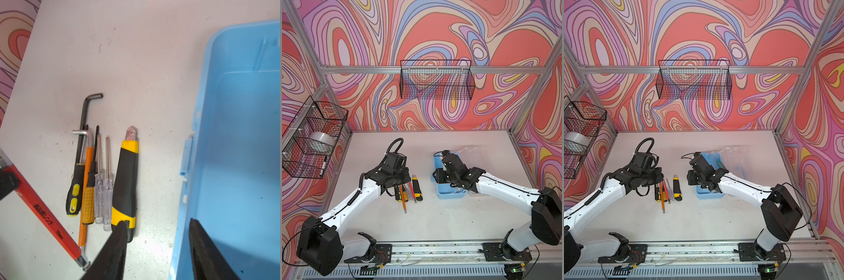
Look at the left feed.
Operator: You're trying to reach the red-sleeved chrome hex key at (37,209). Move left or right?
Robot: left
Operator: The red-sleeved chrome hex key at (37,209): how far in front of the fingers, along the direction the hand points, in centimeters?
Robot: 5.2 cm
